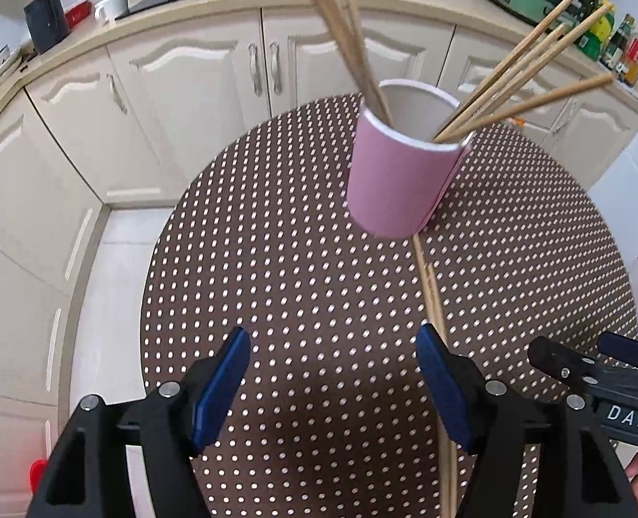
Work out how far the pink cup @ column 398, row 178 is from the camera's viewpoint. Roughly is fine. Say it as you would aloud.

one hundred eighty-seven millimetres

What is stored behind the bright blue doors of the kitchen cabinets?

The cabinet doors are cream-white, and closed.

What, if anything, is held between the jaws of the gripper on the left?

Nothing; its jaws are empty.

From where this photo was taken, how far away is the spot at pixel column 454, row 312? Roughly is fine. Say it as you would aloud.

two hundred twenty-one millimetres

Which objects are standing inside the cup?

Several thin wooden sticks are standing in the cup.

Guess how far the round brown polka-dot table @ column 282, row 270 is from the lens. Roughly is fine. Say it as you would aloud.

two hundred thirty-eight millimetres

